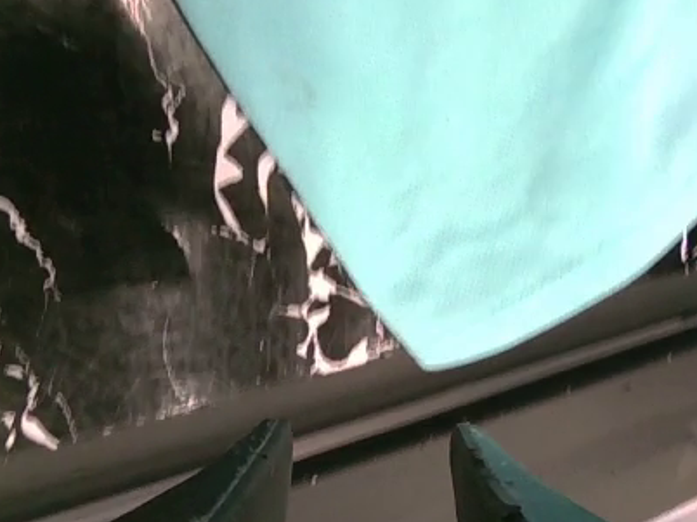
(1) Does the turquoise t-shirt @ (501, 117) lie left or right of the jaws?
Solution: right
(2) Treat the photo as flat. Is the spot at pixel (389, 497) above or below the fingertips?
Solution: below
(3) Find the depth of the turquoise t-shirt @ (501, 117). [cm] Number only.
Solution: 18.3
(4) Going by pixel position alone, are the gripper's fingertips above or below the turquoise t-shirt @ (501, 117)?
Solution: below
